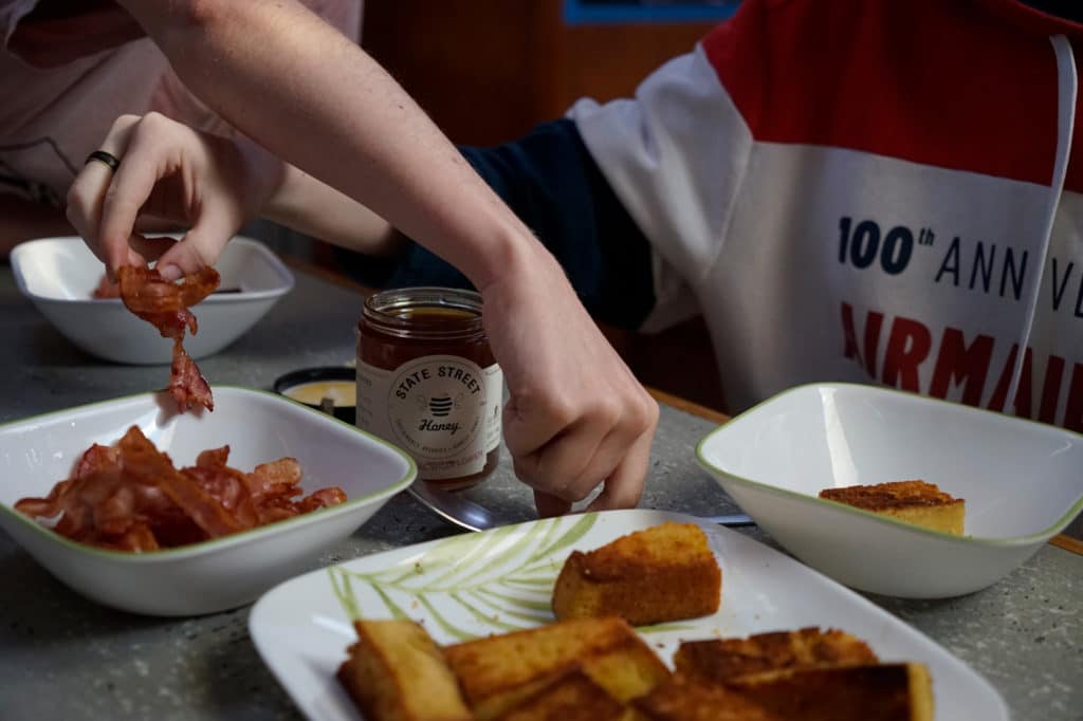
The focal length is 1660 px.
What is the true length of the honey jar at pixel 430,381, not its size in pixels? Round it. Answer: 4 inches.
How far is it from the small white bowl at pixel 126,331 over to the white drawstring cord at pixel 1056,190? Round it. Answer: 23 inches.
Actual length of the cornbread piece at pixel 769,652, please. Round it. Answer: 3 inches.
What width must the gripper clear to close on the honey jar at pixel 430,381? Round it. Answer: 3 inches.
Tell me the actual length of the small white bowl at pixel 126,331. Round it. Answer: 7 inches.
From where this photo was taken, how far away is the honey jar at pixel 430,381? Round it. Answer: 34 inches.
